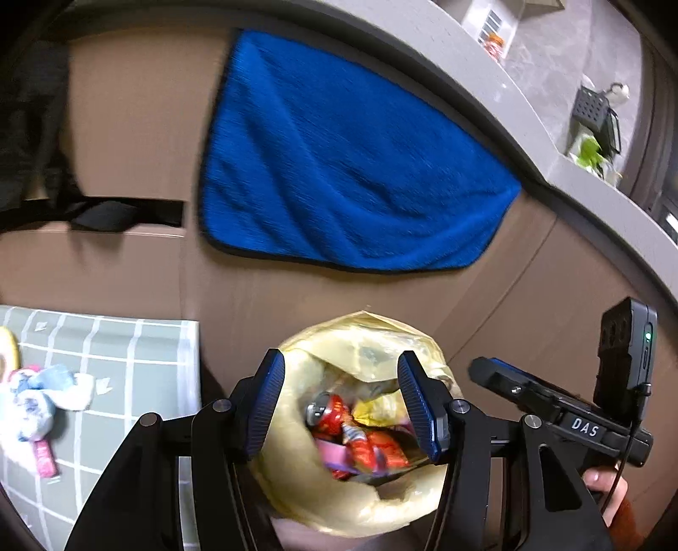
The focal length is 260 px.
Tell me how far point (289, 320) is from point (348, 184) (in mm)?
160

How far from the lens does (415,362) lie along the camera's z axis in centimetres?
10.6

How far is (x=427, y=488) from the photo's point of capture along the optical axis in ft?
0.550

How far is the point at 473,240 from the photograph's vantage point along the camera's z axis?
0.990 feet

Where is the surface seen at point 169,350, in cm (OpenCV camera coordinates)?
(-14.9, 5.6, 18.8)

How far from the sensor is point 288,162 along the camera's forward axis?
16.0 cm

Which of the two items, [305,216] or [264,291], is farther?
[264,291]

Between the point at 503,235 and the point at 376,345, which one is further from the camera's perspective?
the point at 503,235

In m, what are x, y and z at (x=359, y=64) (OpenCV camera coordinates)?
(0.014, -0.155, 0.132)

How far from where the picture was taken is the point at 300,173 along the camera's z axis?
0.553ft

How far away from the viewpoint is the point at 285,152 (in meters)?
0.154

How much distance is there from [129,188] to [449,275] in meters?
0.380

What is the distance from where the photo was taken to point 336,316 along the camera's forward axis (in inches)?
12.10

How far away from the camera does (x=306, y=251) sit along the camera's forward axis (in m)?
0.218

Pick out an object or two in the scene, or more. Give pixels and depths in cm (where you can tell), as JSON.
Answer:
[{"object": "grey checked mat", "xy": [106, 382]}, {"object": "pink wrapper", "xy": [45, 460]}, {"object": "yellowish plastic bag", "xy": [360, 348], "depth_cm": 29.9}, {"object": "blue towel", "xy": [339, 161], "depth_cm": 17.6}]

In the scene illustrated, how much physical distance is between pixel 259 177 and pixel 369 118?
0.090 meters

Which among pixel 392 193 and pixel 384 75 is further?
pixel 392 193

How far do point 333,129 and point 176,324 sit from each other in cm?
21.8
